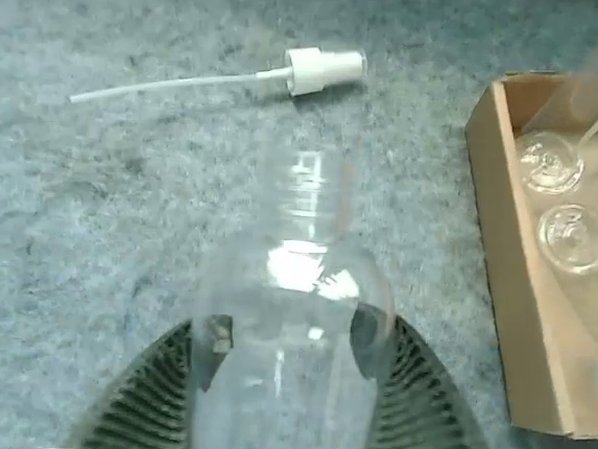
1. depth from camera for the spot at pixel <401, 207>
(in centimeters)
23.7
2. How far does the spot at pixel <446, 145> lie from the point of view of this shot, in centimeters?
24.9
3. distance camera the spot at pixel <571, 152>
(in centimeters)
24.6
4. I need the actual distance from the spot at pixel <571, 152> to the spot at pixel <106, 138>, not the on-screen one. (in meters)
0.242
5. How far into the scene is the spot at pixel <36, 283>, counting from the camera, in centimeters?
21.9
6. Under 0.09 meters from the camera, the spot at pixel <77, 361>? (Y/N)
N.
